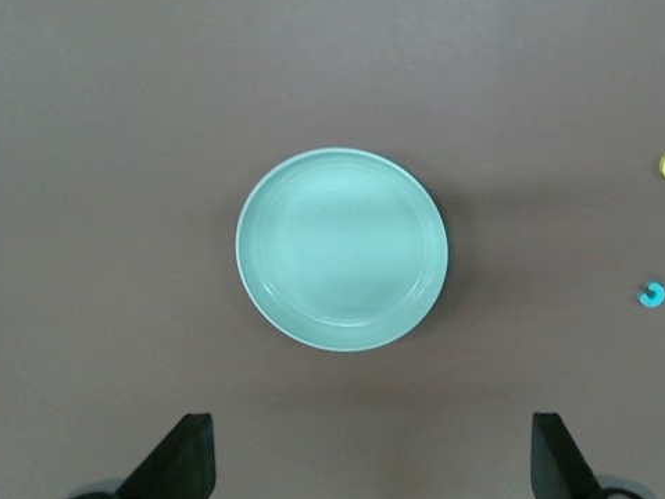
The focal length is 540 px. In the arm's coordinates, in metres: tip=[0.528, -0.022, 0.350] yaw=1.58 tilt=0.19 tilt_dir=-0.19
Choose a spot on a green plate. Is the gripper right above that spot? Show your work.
Green plate: at (340, 232)
Where the gripper would land: (410, 187)
Offset right in the picture ~ -0.067 m
Offset up in the picture ~ -0.045 m
Picture right, in the arm's axes = (cos(yaw), sin(yaw)) = (cos(1.58), sin(1.58)) = (-0.009, 1.000)
Picture up, in the arm's axes = (-sin(yaw), cos(yaw)) = (-1.000, -0.009)
Move = offset right * picture right + offset up * picture up = -0.067 * (-0.009, 1.000) + (-0.045) * (-1.000, -0.009) = (0.046, -0.067) m
Goal = tip + move = (0.528, -0.022) + (0.046, -0.067) = (0.574, -0.089) m
Length of the move = sqrt(0.046**2 + (-0.067)**2) = 0.081 m
Lined up (within 0.02 m)? 0.081 >= 0.02, so no
